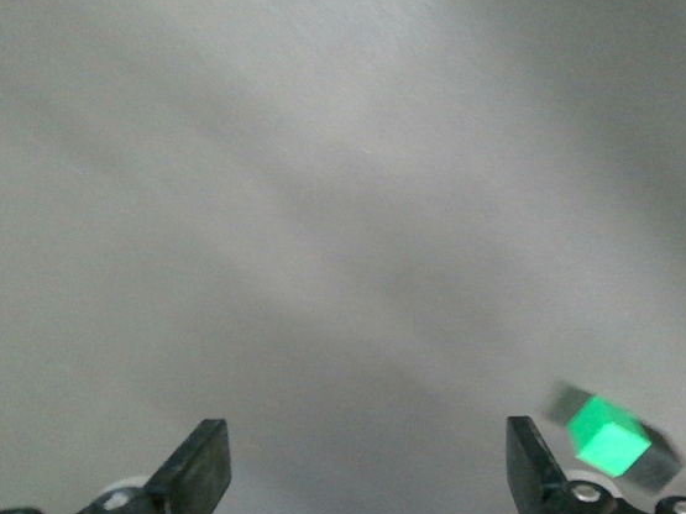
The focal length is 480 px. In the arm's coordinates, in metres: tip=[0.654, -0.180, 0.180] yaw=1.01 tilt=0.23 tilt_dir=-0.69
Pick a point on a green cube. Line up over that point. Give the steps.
Green cube: at (608, 439)
Spot straight below the gripper: (392, 274)
Gap right in the picture ≈ 0.149 m
Gap up in the picture ≈ -0.107 m
Picture right, in the arm's axes = (cos(yaw), sin(yaw)) = (cos(1.01), sin(1.01)) = (0.532, 0.847)
Picture up, in the arm's axes = (-sin(yaw), cos(yaw)) = (-0.847, 0.532)
Move = gap right × picture right + gap up × picture up = 0.149 × (0.532, 0.847) + (-0.107) × (-0.847, 0.532) = (0.170, 0.069) m
Goal = tip + move = (0.654, -0.180) + (0.170, 0.069) = (0.824, -0.111) m
Length of the move = √(0.170² + 0.069²) = 0.183 m
Lined up before the move (within 0.02 m)? 0.183 ≥ 0.02, so no
